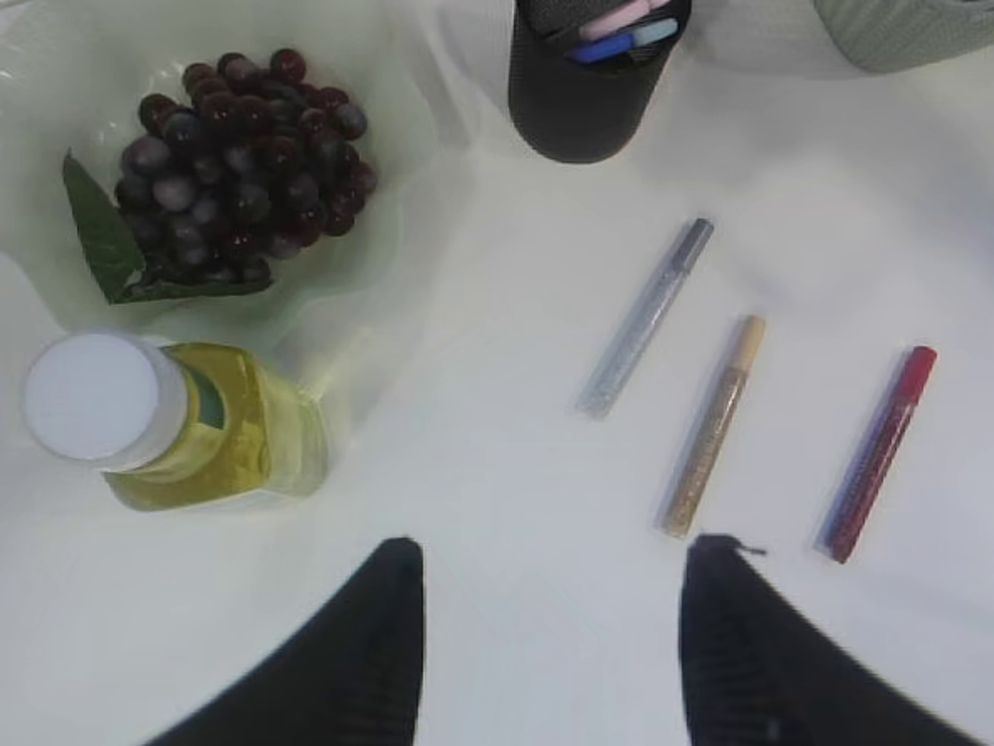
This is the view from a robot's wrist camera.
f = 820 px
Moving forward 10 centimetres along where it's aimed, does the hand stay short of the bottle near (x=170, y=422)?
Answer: yes
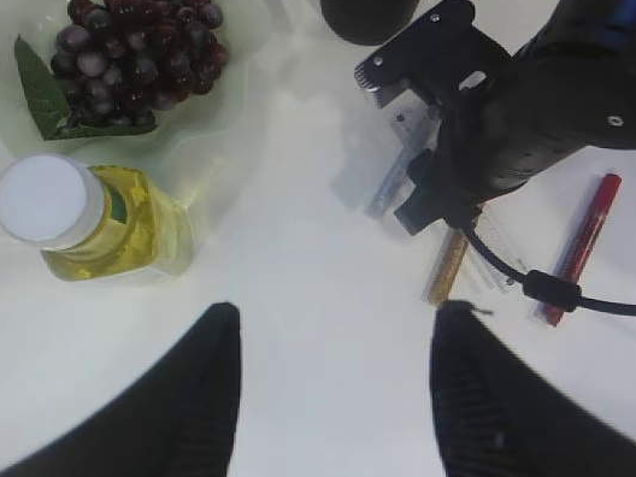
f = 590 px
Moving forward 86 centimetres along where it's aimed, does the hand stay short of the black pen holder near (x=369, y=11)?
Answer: no
